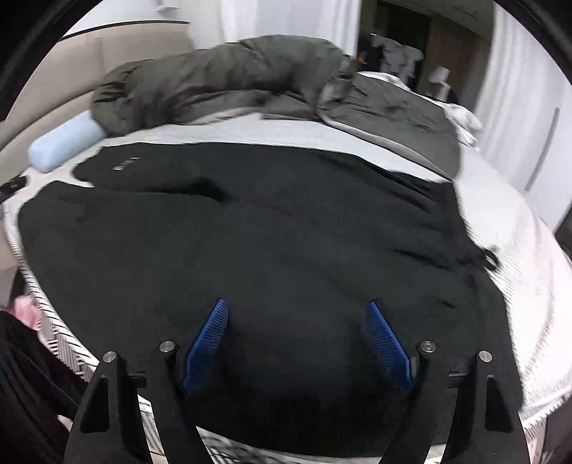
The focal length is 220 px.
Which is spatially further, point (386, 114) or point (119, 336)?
point (386, 114)

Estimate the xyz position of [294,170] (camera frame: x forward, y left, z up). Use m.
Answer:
(0.298, -0.002, 0.103)

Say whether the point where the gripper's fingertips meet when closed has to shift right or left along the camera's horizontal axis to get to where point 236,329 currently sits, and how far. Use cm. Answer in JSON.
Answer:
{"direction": "left", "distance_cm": 3.7}

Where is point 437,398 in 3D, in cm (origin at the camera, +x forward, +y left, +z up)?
(4.4, -4.6, -4.9)

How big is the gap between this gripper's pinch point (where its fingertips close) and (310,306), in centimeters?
1.8

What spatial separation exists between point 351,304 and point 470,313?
108 millimetres

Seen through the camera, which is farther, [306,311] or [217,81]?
[217,81]

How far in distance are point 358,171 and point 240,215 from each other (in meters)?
0.199

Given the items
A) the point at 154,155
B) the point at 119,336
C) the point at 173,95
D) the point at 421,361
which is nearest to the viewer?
the point at 421,361

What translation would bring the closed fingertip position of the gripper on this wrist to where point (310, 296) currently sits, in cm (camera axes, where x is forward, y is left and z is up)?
(1.9, -1.0, 0.0)

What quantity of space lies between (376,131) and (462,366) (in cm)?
59.1

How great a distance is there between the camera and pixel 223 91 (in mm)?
607

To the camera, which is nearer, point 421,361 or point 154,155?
point 421,361

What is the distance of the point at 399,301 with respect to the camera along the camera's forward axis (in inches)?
5.72

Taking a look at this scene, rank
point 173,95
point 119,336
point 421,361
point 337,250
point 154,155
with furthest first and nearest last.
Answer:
1. point 173,95
2. point 154,155
3. point 337,250
4. point 119,336
5. point 421,361

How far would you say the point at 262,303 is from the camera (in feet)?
0.464

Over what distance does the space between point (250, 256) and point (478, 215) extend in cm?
40.1

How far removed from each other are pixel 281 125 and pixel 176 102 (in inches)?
15.03

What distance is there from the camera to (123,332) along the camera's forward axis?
0.110 metres

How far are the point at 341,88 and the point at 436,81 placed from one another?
2.128 meters

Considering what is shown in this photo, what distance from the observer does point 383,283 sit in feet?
0.521

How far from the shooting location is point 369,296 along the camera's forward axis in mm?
149

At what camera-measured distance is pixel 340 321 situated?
13.5 cm

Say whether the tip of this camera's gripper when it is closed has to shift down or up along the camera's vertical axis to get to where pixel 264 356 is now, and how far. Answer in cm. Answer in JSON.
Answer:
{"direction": "down", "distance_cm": 3.0}

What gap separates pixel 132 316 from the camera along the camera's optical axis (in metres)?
0.120

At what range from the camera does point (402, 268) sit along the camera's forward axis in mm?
171

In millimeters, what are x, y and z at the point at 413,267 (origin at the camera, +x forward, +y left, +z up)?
(173, -107, -21)
